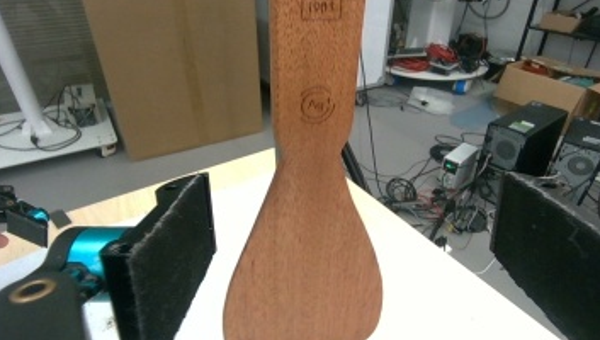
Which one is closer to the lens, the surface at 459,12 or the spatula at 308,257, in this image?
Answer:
the spatula at 308,257
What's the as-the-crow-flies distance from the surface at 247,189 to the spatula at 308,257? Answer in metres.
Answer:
roughly 0.484 metres
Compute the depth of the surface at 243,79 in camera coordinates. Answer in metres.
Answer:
roughly 2.003 metres
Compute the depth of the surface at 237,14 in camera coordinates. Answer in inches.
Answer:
roughly 71.8 inches
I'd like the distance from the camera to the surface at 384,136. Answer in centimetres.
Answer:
roughly 220.3 centimetres
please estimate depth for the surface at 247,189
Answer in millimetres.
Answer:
roughly 624 millimetres
